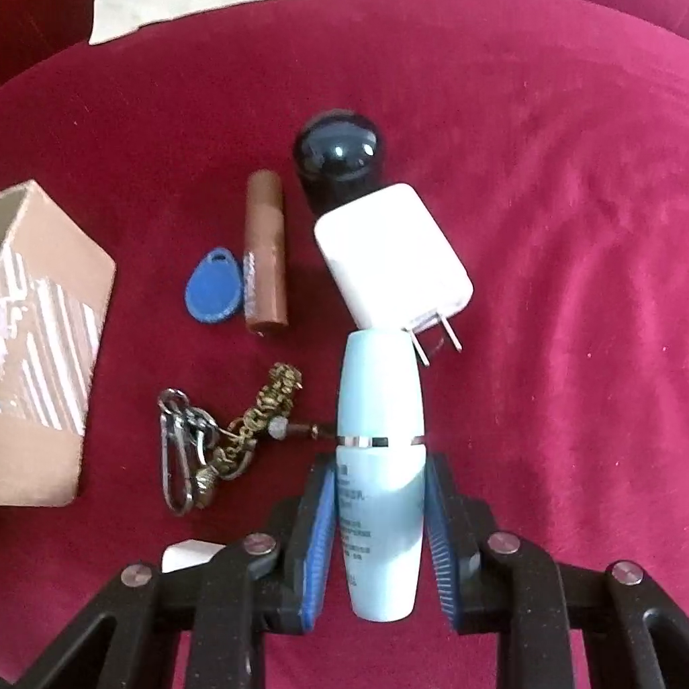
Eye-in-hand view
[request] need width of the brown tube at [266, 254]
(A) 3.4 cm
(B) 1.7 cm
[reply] (B) 1.7 cm
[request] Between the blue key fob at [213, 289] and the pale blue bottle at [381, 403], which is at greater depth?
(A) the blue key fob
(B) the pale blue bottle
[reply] (A) the blue key fob
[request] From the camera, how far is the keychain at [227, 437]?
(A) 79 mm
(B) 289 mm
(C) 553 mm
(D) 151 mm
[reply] (D) 151 mm
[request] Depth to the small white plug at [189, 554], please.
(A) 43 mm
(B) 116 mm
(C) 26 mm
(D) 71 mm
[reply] (B) 116 mm
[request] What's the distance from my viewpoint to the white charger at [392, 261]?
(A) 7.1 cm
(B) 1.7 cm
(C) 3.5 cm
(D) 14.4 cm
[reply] (D) 14.4 cm
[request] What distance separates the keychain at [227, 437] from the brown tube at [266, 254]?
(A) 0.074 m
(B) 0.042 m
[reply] (A) 0.074 m
